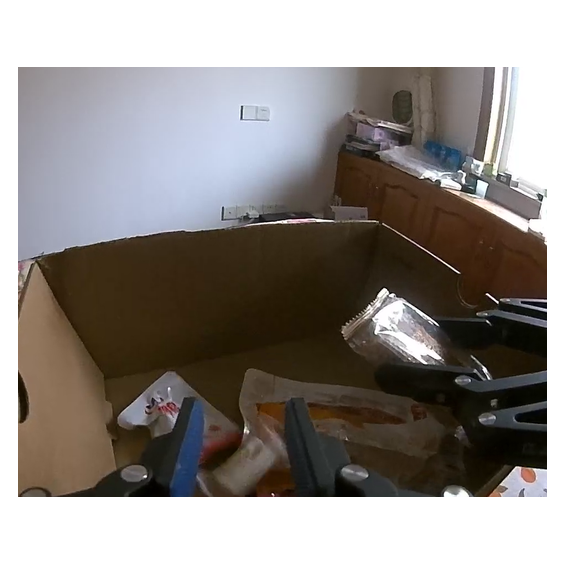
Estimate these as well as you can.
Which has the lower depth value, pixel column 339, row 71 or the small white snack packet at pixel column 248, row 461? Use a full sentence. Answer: Weighing pixel column 339, row 71 against the small white snack packet at pixel column 248, row 461 for camera distance, the nearer is the small white snack packet at pixel column 248, row 461.
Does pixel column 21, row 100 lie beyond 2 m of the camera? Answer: nope
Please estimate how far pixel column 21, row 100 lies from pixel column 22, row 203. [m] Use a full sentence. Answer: The direct distance between pixel column 21, row 100 and pixel column 22, row 203 works out to 0.56 m.
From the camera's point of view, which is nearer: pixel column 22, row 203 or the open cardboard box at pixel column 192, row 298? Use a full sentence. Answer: Of pixel column 22, row 203 and the open cardboard box at pixel column 192, row 298, the lower depth value goes to the open cardboard box at pixel column 192, row 298.
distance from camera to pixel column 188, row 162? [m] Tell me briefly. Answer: The depth of pixel column 188, row 162 is 1.71 m.
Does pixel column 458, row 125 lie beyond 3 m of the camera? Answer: nope
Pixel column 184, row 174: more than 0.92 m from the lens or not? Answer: yep
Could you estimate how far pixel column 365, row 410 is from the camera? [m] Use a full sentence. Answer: The distance between the lens and pixel column 365, row 410 is 0.24 m.
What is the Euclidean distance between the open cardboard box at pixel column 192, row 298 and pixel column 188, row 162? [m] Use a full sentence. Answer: The open cardboard box at pixel column 192, row 298 and pixel column 188, row 162 sit about 1.65 m from each other.
